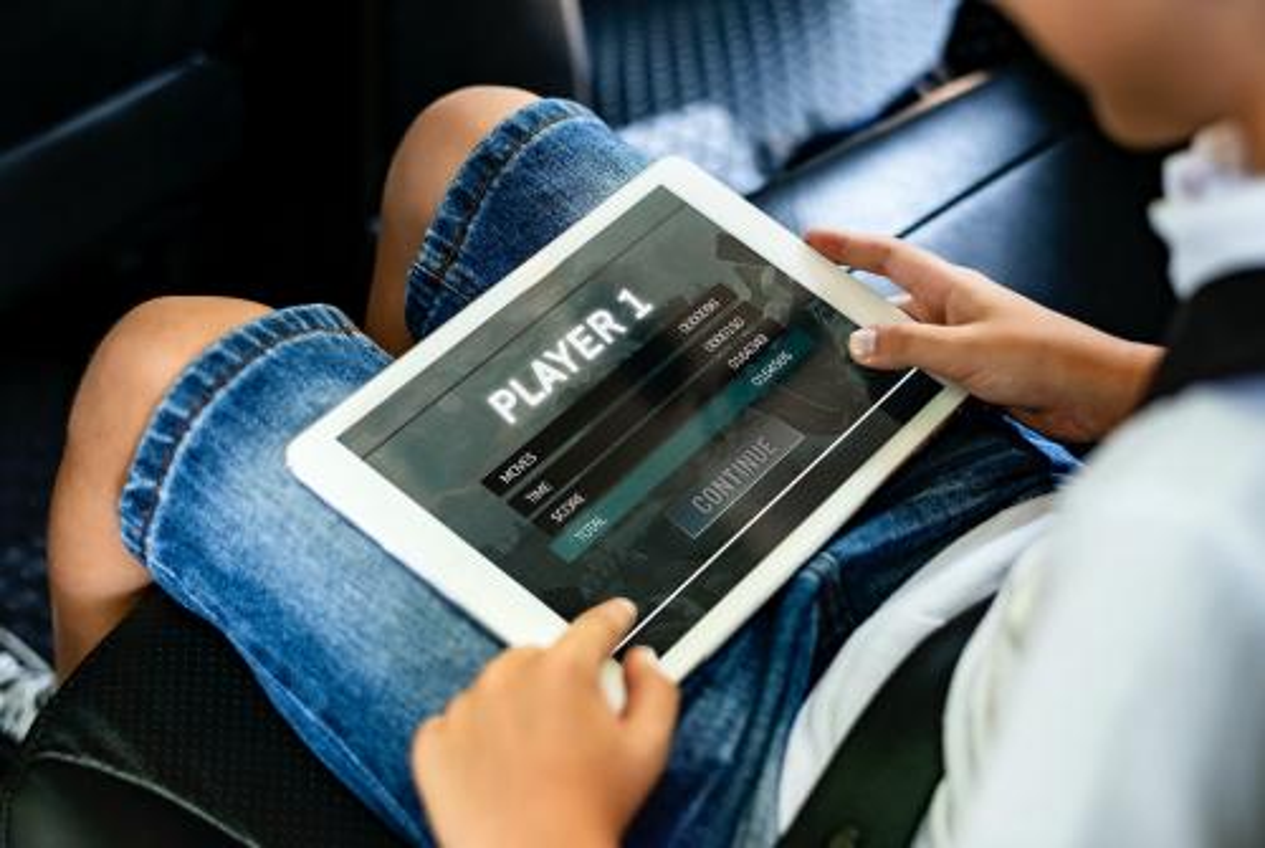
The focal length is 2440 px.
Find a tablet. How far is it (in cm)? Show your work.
Location: (628, 424)
Edges: (340, 510), (901, 317)
Size in the image = √((901 - 340)² + (510 - 317)²) = 593 px
Physical size ≈ 26.0 cm
Depth = focal length × physical size / size in the image = 2440 × 26.0 / 593 = 107.0 cm
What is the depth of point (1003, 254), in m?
1.272
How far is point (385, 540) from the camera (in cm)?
103.6
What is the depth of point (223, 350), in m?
1.082
